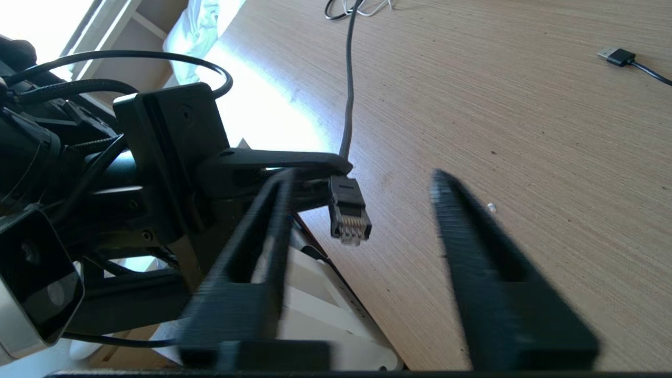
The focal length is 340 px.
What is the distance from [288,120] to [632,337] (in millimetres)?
579

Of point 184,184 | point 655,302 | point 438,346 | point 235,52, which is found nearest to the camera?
point 184,184

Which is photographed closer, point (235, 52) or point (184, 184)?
point (184, 184)

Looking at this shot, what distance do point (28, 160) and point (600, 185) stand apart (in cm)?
40.0

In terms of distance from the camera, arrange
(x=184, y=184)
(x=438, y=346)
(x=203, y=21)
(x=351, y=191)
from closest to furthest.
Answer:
(x=351, y=191) → (x=184, y=184) → (x=438, y=346) → (x=203, y=21)

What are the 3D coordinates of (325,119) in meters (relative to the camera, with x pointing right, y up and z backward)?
(-0.019, 0.120, -0.595)

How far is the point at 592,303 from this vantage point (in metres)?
0.270

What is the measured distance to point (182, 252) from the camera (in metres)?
0.172

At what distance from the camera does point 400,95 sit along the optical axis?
499 millimetres

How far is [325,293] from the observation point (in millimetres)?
413

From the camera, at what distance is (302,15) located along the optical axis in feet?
2.632

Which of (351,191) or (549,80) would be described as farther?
(549,80)

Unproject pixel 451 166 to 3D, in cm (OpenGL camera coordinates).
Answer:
(13.3, 2.6, -39.5)

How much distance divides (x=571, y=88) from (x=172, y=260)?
389 mm

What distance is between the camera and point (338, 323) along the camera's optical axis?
35.6cm

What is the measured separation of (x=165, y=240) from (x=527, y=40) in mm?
429

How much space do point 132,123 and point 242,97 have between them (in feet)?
2.446

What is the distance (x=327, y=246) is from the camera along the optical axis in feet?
1.575

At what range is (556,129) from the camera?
1.110 ft

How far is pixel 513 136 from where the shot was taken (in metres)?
0.362

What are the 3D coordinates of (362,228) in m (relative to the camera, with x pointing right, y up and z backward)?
(0.010, -0.015, -0.129)

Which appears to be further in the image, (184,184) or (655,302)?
(655,302)

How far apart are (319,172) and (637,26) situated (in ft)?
1.224
